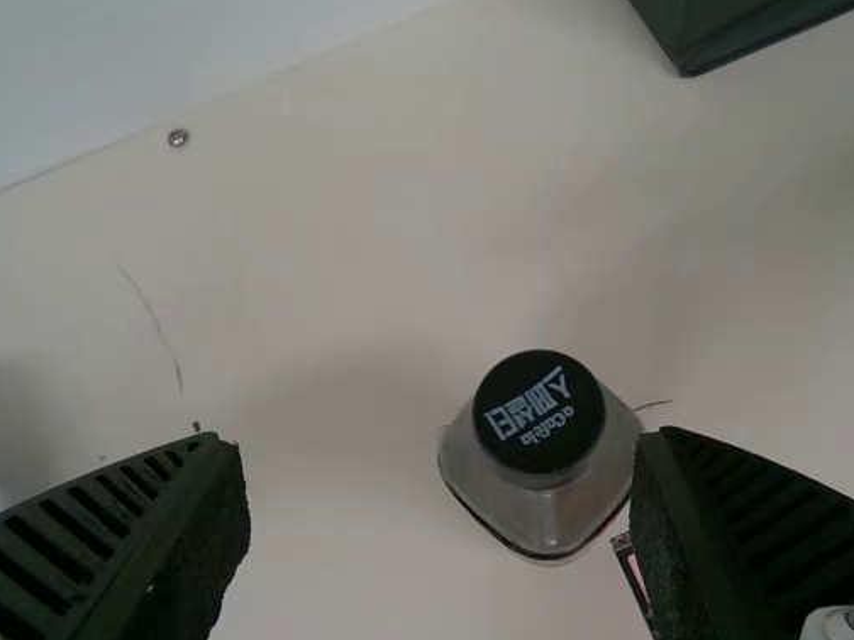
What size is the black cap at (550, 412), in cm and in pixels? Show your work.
Actual size ≈ 3.8 cm
Opposite edges: (473, 412), (604, 412)
Size in the image = 604 - 473 = 131 px
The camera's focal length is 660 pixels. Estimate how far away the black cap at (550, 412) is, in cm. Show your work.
Distance from the camera = focal length × actual size / size in the image = 660 × 3.8 / 131 = 19.1 cm
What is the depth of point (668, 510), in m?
0.10
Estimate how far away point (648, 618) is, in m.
0.32
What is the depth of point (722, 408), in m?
0.35
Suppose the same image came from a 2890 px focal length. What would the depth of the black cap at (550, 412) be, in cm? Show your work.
Distance from the camera = focal length × actual size / size in the image = 2890 × 3.8 / 131 = 83.8 cm
